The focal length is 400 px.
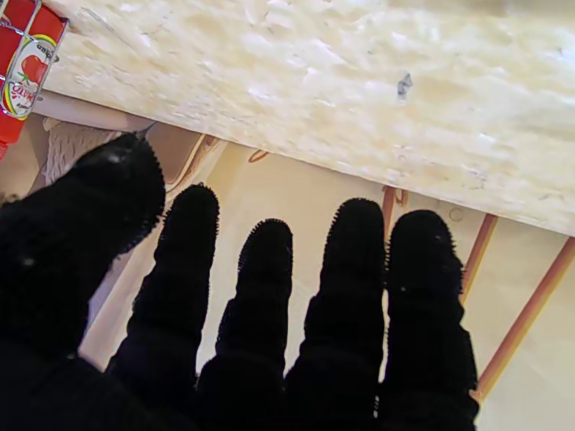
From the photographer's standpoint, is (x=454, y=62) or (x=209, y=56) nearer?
(x=454, y=62)

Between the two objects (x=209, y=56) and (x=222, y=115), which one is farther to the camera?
(x=222, y=115)

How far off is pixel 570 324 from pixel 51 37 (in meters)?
0.53

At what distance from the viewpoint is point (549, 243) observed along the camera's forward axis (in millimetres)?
432

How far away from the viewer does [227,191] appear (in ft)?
1.71

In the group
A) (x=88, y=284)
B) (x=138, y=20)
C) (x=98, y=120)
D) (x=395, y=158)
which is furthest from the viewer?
(x=98, y=120)

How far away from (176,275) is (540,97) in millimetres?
189

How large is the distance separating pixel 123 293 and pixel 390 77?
43.5 centimetres

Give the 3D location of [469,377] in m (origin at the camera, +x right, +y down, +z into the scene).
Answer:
(0.046, 0.042, 0.114)

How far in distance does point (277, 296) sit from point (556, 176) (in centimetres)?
23.9

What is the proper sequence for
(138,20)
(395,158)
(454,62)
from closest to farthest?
(454,62), (138,20), (395,158)

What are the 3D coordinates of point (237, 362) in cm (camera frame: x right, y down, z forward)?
(-1.5, 4.2, 11.2)

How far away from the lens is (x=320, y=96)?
29.4 centimetres

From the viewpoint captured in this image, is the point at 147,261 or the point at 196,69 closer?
the point at 196,69

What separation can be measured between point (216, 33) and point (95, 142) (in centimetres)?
45.7

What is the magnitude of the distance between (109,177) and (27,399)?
0.131ft

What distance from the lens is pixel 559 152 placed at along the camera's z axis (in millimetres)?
256

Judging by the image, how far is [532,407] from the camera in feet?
1.34

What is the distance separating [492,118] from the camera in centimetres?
24.3

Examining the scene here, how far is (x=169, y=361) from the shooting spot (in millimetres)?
106

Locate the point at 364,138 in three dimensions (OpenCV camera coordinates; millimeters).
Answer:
(60, -63, 346)

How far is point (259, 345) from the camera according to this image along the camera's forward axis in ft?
0.40

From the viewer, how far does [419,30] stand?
0.19 metres
